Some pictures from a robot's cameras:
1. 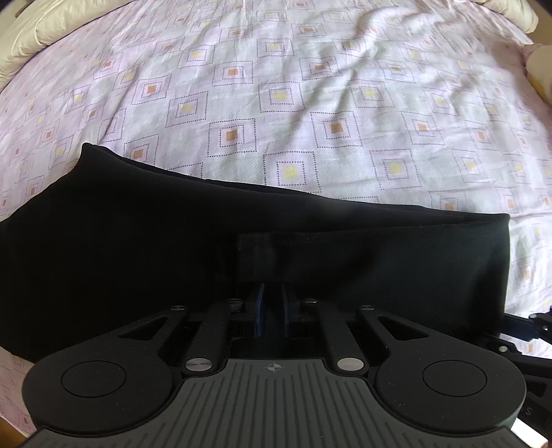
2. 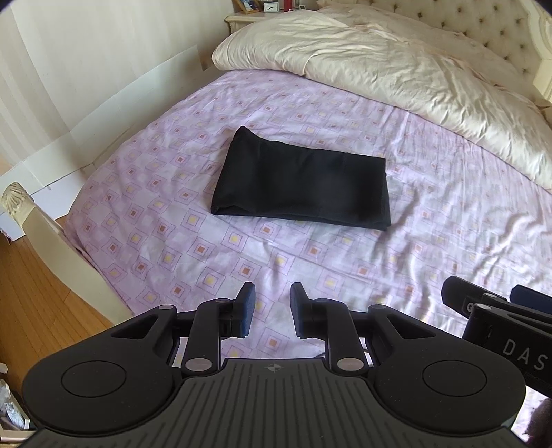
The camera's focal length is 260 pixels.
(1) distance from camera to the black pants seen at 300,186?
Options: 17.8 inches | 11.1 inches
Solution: 17.8 inches
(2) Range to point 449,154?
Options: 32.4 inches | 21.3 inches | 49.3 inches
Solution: 21.3 inches
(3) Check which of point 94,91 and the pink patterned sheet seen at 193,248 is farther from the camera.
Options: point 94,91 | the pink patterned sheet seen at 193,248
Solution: point 94,91
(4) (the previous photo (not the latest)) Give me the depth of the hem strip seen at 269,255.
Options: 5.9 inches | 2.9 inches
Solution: 5.9 inches
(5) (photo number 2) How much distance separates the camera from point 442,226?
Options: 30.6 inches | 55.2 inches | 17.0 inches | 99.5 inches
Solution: 17.0 inches
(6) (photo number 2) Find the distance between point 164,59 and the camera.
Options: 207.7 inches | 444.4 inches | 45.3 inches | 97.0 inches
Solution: 45.3 inches
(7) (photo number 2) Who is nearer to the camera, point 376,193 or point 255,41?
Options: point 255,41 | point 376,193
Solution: point 376,193
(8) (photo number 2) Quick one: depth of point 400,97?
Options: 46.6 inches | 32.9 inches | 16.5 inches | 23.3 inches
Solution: 23.3 inches
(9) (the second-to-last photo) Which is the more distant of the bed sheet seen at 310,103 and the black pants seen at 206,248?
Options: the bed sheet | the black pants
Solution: the bed sheet
